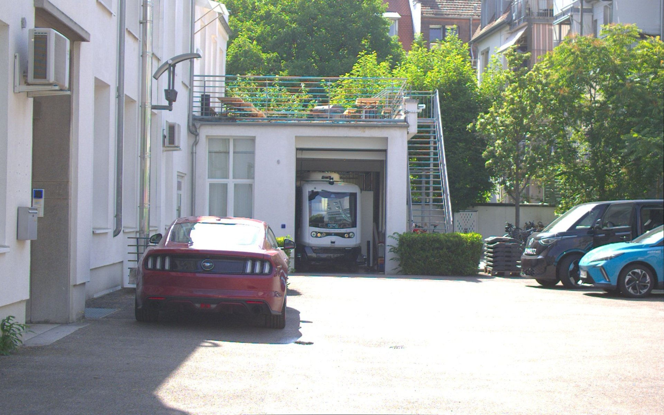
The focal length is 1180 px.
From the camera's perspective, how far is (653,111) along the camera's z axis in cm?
3663

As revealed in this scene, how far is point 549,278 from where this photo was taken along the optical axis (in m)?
25.7

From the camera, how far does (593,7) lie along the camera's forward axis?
53659 millimetres

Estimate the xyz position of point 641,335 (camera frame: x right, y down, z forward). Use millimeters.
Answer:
(4004, 1686, 15216)

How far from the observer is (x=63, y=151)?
565 inches

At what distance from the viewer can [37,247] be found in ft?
39.4

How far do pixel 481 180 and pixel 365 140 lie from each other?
11131mm

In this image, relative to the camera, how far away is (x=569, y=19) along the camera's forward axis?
5536 centimetres

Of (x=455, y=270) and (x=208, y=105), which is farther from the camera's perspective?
(x=208, y=105)

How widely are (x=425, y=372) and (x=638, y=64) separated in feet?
92.2

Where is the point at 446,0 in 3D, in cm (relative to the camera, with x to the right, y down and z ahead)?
(750, -1296, 7638)

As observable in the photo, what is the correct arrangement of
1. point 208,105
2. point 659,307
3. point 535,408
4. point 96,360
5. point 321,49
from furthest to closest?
point 321,49
point 208,105
point 659,307
point 96,360
point 535,408

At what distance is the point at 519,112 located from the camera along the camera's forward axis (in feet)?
123

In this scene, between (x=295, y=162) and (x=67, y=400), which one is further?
(x=295, y=162)

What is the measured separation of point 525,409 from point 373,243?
26533 millimetres

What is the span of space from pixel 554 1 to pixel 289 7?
1356cm

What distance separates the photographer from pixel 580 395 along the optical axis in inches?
402

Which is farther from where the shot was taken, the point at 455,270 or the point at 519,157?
the point at 519,157

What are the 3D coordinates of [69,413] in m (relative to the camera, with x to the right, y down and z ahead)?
(-1.86, 1.49, 8.46)

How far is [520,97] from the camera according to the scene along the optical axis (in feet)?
124

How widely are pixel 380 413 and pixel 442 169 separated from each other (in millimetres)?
31470

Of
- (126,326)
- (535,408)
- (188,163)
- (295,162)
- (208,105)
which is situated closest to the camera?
(535,408)

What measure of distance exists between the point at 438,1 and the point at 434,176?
4099 cm
